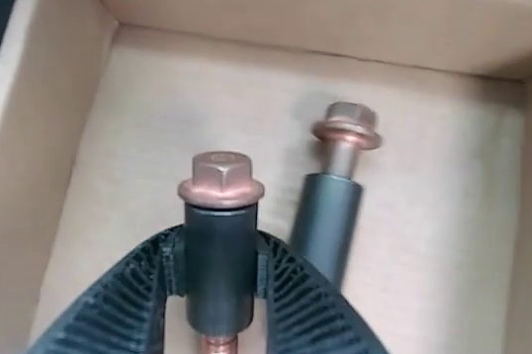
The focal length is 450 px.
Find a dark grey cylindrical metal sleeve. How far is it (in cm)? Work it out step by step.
Pixel: (323, 226)
Edge pixels: (294, 222), (352, 235)
Size in pixels = √((352 - 294)² + (235 - 222)²) = 59 px
Physical size ≈ 1.7 cm
Distance = focal length · physical size / size in pixels = 450 · 1.7 / 59 = 13.0 cm
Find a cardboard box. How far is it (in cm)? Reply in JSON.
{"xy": [149, 53], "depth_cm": 16.6}
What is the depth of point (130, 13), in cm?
15.9
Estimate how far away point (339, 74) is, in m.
0.156
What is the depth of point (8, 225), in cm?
13.3
